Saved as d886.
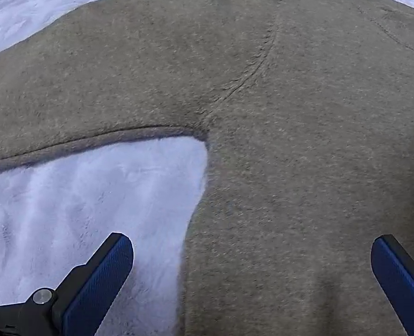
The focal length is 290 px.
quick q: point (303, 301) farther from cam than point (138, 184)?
no

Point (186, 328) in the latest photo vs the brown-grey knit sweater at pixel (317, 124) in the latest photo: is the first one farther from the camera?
no

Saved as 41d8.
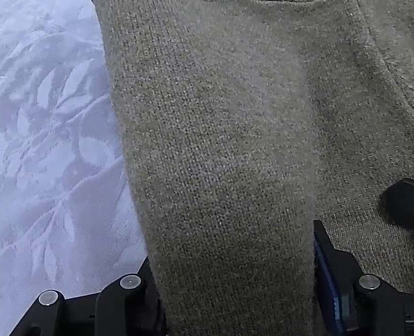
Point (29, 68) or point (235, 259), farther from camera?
point (29, 68)

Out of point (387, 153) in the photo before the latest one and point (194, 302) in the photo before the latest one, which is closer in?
point (194, 302) in the photo before the latest one

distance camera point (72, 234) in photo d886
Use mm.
around 147 millimetres

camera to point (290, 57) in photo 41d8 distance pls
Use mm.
around 133 millimetres

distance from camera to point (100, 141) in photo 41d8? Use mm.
around 185 millimetres

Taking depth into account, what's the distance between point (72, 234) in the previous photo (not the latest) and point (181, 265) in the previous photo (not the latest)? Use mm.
around 64 millimetres

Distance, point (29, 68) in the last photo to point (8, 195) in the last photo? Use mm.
around 103 millimetres

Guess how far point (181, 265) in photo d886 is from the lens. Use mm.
around 142 millimetres

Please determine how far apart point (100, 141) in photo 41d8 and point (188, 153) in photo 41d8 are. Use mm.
around 123 millimetres

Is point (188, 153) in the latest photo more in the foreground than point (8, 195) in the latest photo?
yes

